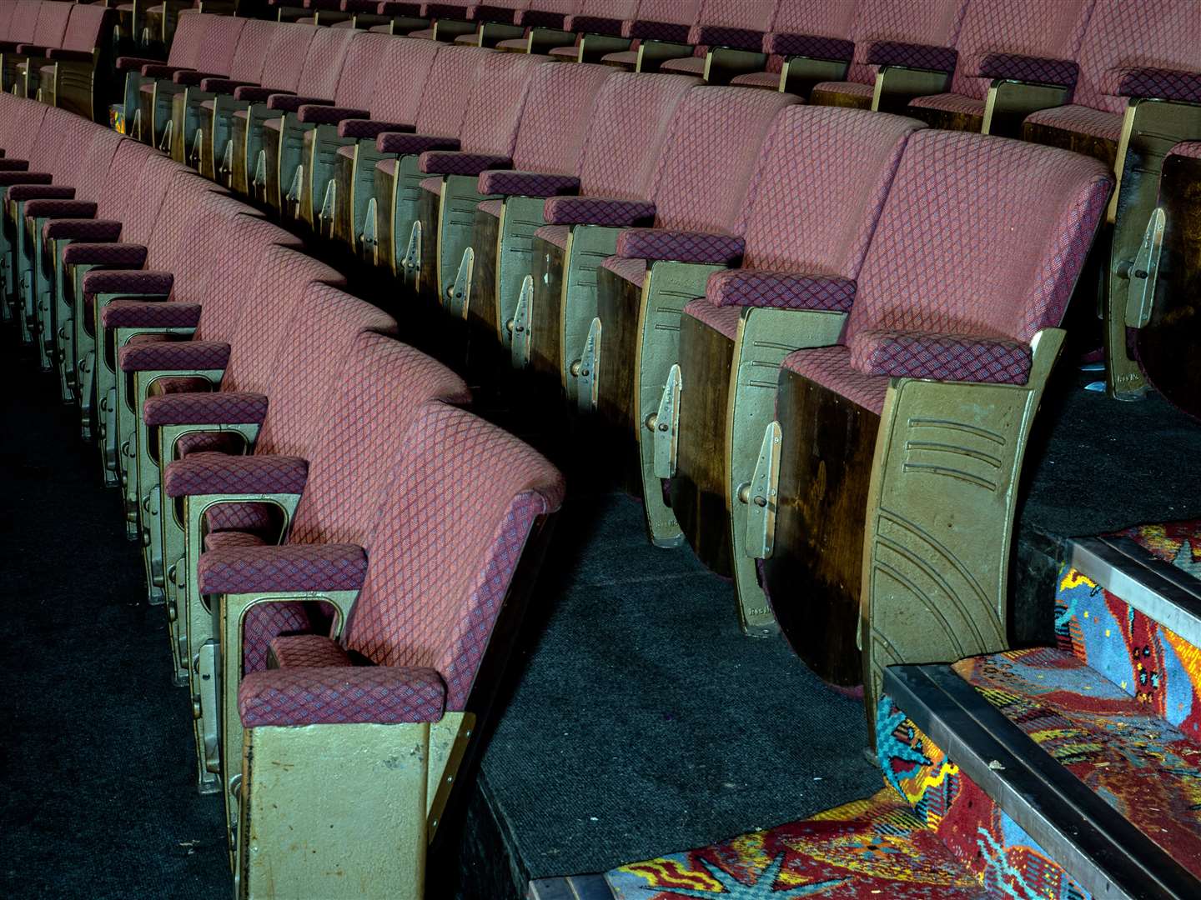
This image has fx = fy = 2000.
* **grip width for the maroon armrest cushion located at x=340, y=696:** 0.3 feet
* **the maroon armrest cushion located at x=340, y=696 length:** 1.0 feet
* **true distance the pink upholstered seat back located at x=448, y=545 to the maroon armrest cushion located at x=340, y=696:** 1.1 feet
